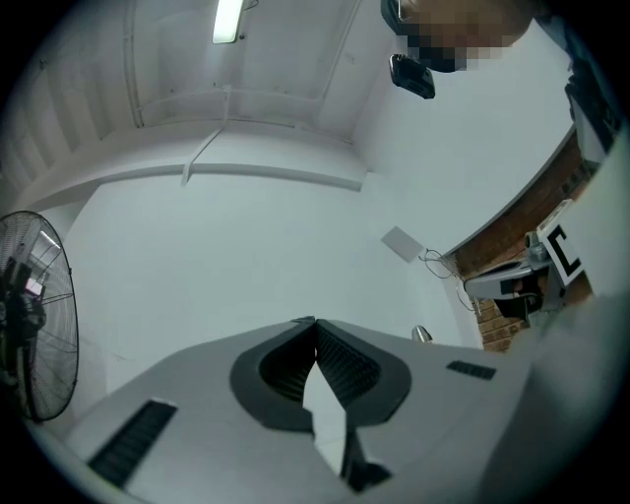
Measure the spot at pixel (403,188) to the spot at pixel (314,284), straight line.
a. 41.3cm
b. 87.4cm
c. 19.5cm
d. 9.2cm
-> b
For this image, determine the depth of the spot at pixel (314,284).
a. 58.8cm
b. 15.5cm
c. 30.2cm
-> a
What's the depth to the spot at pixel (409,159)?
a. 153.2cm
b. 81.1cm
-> b
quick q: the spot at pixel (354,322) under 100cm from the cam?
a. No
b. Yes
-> b
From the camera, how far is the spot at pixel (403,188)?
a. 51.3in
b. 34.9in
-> b
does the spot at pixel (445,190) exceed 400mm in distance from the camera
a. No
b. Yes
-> b
